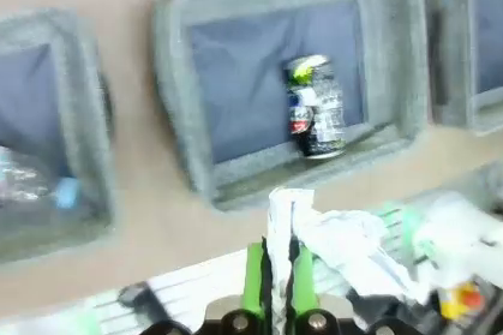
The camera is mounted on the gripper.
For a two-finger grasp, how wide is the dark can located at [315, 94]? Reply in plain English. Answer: The dark can located at [315, 94] is roughly 60 millimetres across.
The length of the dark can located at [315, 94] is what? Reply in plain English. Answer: The estimate for the length of the dark can located at [315, 94] is 112 millimetres.
